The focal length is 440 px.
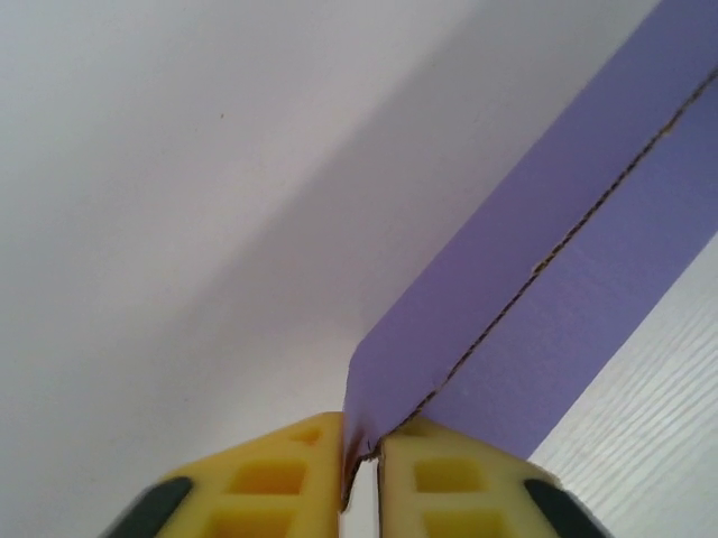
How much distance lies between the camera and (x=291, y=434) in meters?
0.079

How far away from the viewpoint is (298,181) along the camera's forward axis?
0.230 meters

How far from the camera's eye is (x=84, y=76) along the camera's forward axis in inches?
9.91

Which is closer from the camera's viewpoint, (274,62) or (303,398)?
(303,398)

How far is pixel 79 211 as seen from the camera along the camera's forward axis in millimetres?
241

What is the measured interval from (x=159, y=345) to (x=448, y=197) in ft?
0.544

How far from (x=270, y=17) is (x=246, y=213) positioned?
11.3 centimetres

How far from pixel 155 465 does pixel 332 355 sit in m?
0.105

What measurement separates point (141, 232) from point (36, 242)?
0.062m

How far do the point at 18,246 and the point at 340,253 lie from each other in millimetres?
181

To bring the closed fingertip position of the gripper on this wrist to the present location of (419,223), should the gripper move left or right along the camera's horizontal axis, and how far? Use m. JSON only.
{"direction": "right", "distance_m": 0.030}

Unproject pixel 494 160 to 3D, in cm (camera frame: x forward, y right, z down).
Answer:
(22.0, 7.0, -5.4)

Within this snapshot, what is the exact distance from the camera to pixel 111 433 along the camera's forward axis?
8.78 inches

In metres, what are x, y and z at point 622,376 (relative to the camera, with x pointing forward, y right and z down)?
(0.200, 0.123, 0.049)

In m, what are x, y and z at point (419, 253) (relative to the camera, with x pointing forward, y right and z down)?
(0.218, 0.032, -0.008)

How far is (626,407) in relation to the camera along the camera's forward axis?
19.9 centimetres

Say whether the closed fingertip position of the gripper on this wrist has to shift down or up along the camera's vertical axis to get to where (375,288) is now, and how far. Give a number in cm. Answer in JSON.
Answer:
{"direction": "up", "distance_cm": 2.5}

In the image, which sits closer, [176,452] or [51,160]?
[176,452]

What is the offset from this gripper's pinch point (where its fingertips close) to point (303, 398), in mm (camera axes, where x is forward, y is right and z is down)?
(122, -27, 29)

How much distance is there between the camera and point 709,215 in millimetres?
200

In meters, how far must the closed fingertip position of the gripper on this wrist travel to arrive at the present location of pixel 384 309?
0.125

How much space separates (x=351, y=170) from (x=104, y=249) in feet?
0.459

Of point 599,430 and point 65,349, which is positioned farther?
point 65,349

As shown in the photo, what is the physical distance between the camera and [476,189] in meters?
0.219

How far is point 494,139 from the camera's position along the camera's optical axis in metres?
0.222
